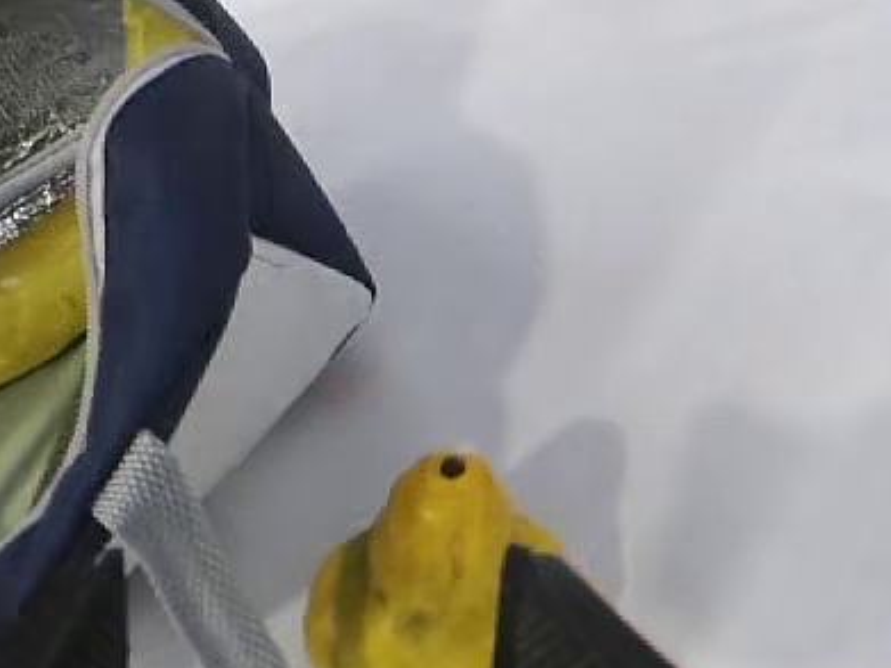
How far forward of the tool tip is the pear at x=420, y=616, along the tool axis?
Approx. 12.3 cm.
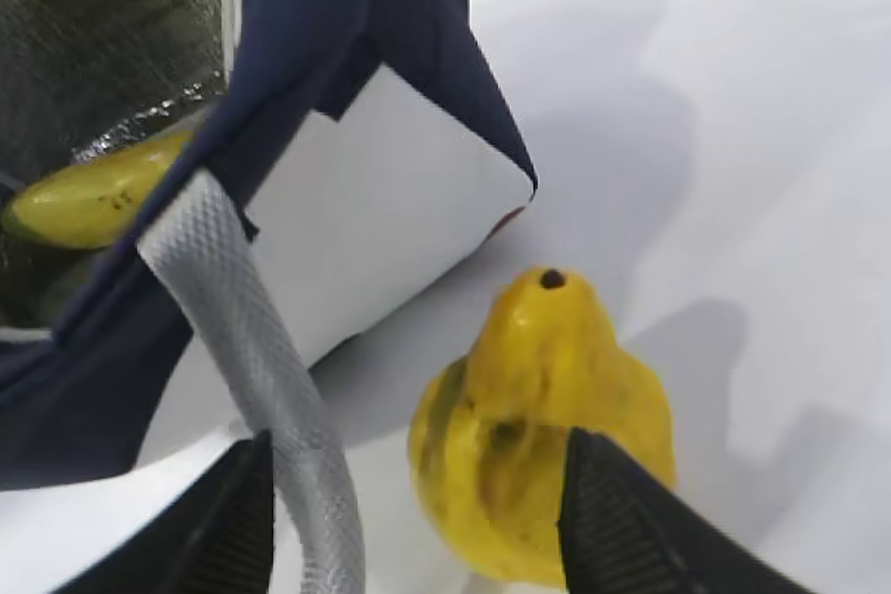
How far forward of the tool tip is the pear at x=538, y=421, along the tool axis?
Approx. 4.9 cm.
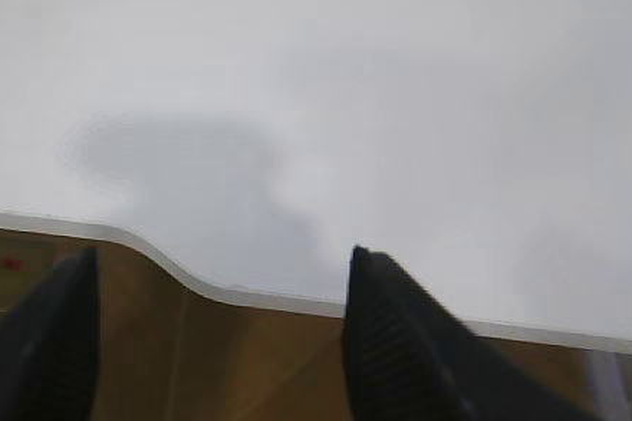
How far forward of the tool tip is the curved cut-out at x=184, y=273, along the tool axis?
Approx. 17.7 cm.
